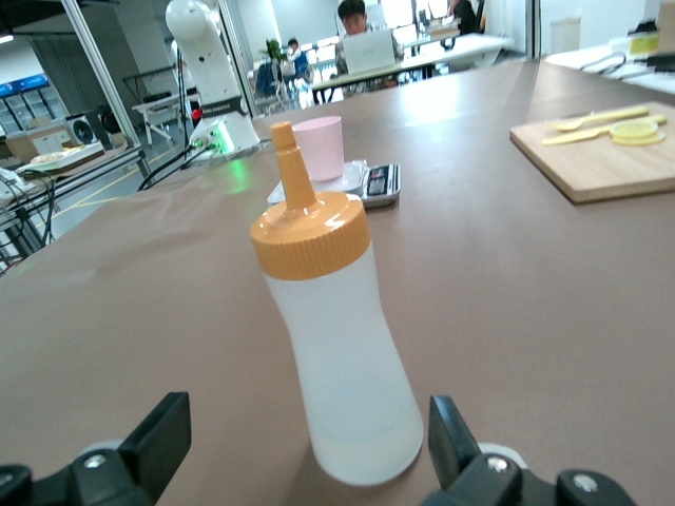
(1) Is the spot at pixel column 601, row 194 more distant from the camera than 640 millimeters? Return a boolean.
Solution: false
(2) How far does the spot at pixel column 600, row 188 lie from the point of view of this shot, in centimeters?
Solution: 45.7 centimeters
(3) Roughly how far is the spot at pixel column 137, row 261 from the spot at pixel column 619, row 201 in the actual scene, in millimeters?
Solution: 638 millimeters
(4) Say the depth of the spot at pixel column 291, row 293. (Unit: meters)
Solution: 0.175 meters
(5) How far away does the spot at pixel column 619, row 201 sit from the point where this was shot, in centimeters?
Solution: 45.1 centimeters
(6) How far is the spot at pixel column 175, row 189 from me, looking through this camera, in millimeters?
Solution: 956 millimeters
